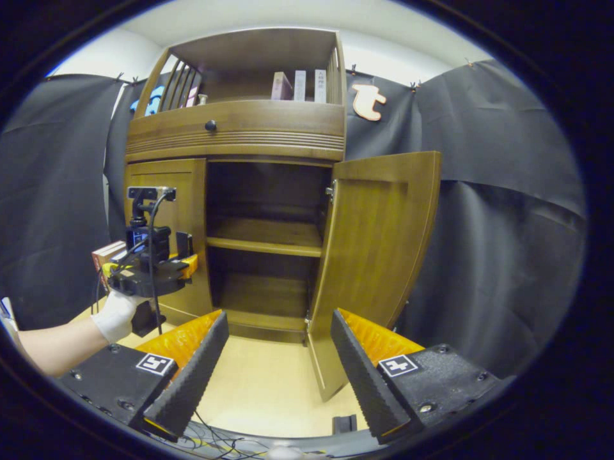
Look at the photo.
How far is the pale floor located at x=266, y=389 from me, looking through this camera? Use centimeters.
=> Depth: 36.6cm.
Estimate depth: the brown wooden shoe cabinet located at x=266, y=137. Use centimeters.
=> Roughly 38.6cm from the viewpoint.
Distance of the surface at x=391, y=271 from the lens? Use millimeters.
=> I'd say 192mm.
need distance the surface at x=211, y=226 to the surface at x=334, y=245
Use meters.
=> They're about 0.393m apart.
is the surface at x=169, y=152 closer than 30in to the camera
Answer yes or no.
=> Yes.
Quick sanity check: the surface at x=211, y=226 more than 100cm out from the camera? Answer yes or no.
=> No.
